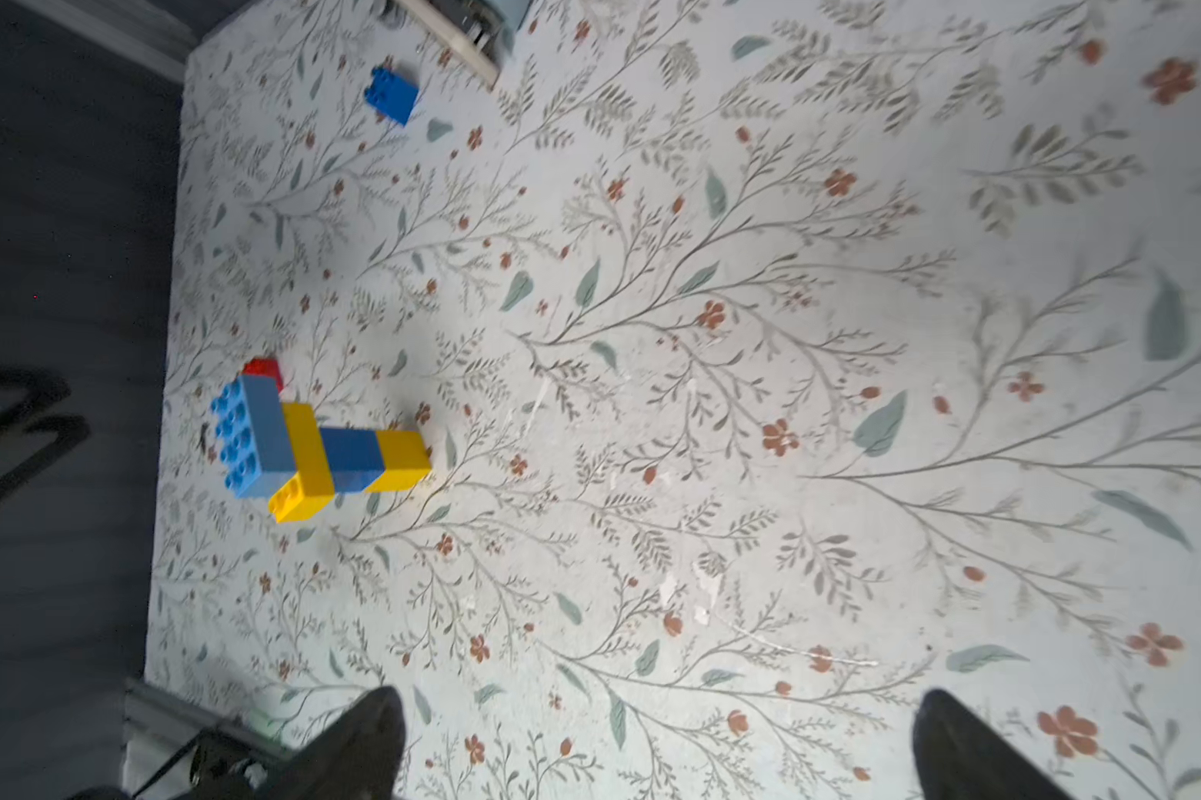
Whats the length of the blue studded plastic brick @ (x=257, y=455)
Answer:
7 cm
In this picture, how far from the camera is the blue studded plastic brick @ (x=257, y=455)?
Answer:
30 cm
